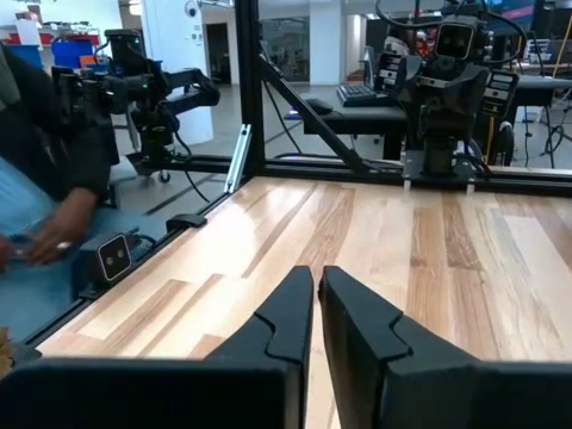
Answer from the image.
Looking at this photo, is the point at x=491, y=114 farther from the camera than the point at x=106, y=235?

yes

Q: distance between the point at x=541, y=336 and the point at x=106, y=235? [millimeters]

449 mm

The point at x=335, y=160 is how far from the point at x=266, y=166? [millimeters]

148 mm

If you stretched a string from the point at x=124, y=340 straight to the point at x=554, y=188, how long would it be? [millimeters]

704 mm

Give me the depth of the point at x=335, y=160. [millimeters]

831 mm

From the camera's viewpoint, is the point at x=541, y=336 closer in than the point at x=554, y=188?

yes

